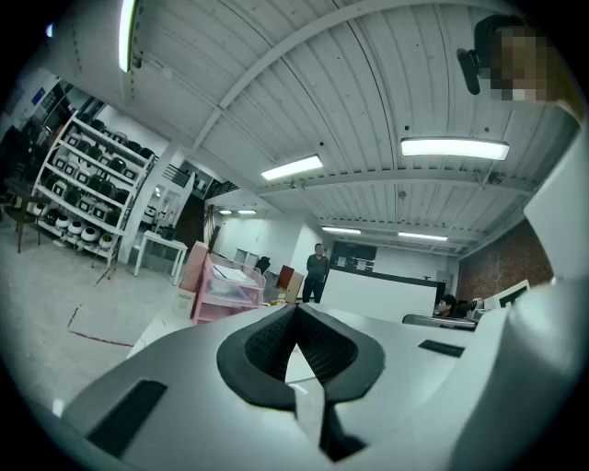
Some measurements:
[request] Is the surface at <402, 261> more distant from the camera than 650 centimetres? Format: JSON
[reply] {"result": false}
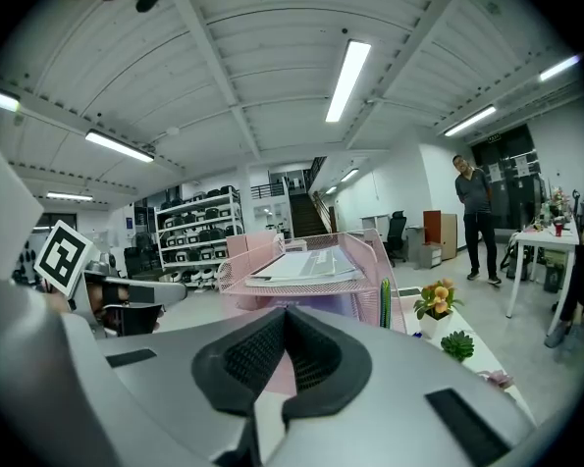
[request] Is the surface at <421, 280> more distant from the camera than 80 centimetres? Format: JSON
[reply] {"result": true}
